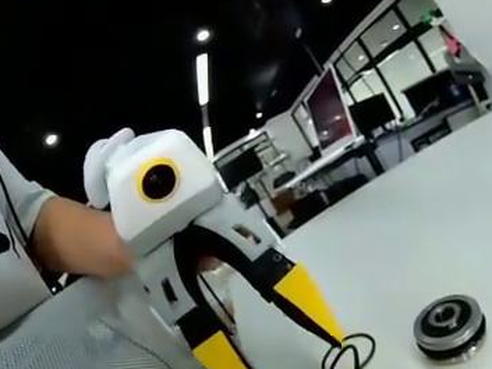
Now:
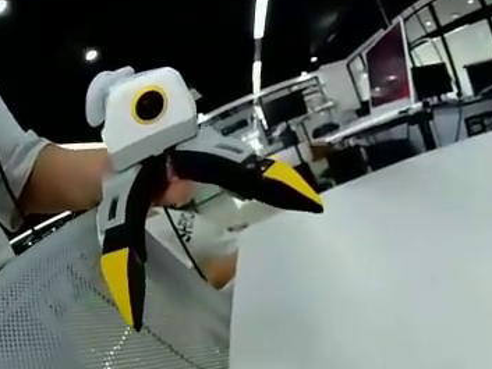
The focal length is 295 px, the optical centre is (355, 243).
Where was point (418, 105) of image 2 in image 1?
[361, 138]
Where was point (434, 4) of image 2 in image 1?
[362, 38]
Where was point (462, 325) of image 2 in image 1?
[419, 280]
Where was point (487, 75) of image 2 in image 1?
[424, 95]
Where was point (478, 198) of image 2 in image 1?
[422, 199]
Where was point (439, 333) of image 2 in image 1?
[403, 290]
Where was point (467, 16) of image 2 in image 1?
[395, 42]
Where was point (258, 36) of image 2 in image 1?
[204, 102]
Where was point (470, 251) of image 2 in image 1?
[419, 235]
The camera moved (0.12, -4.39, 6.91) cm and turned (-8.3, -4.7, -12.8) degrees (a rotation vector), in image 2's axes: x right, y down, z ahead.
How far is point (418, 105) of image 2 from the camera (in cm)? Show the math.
Match in image 1: (361, 138)
Lens distortion: too large to triangulate
Estimated depth ≈ 64.8 cm
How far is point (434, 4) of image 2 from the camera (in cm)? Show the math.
Match in image 1: (362, 38)
Lens distortion: too large to triangulate
Estimated depth ≈ 271.4 cm
